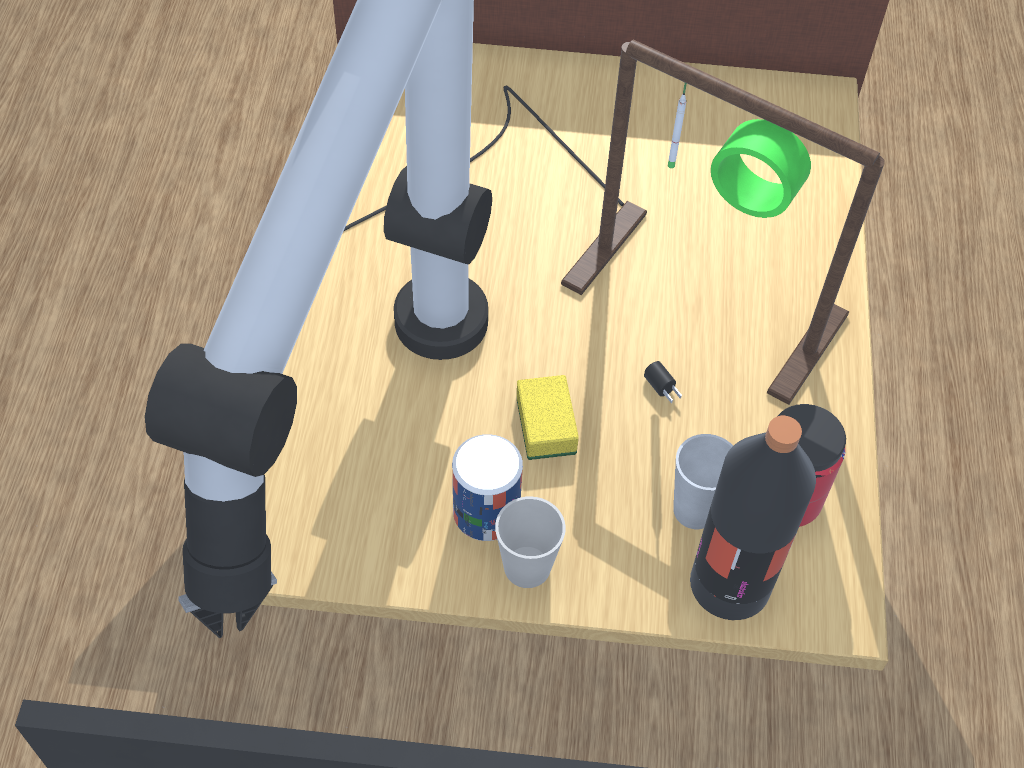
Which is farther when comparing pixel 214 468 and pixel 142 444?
pixel 142 444

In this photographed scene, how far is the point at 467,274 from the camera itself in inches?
62.64

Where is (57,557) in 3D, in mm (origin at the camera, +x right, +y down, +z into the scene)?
(-770, 294, 2341)

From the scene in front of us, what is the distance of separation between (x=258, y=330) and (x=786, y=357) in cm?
76.6

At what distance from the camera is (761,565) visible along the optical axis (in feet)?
4.482

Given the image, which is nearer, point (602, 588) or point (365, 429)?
point (602, 588)

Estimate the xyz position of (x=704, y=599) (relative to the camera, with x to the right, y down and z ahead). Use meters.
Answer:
(0.204, 0.228, 1.465)

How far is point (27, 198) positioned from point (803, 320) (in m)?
1.747

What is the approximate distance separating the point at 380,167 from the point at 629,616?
2.313 feet

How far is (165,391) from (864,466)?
2.745 feet

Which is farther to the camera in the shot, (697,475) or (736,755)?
(736,755)

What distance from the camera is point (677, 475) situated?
4.802 feet

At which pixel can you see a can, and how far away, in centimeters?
(484, 483), 143.1 centimeters

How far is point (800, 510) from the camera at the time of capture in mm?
1292

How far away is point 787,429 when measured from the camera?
4.066 feet

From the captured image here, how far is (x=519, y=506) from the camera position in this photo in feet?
4.761

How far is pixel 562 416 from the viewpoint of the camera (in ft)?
5.144

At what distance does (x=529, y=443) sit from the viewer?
1.548m
